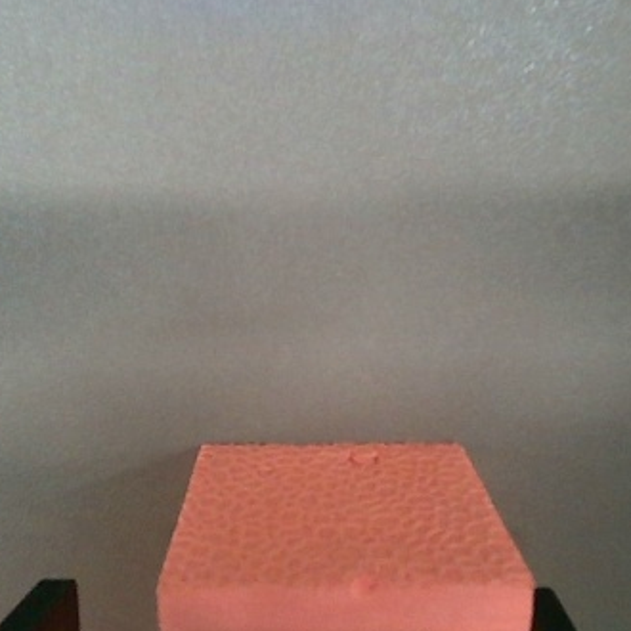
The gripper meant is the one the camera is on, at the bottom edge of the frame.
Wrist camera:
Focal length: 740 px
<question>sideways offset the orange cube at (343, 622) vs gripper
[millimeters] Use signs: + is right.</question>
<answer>10</answer>
